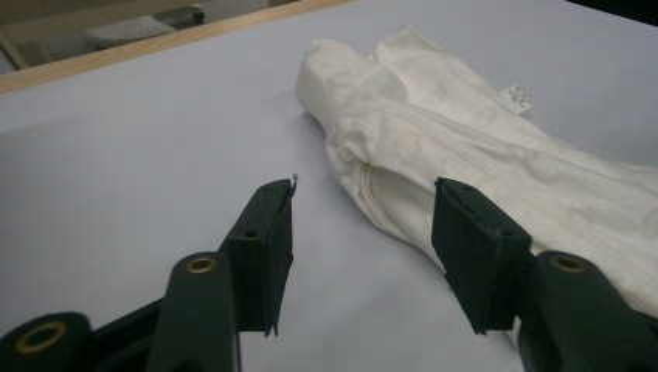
- Pixel (478, 245) to pixel (343, 68), how far? (in inches)
- About 6.3 in.
- From this vantage point, how far off is pixel (478, 245)? (in inches)
- About 3.0 in.
- how far past pixel (353, 330) is pixel (55, 227), depth-wise
(in inches)
- About 1.7 in.
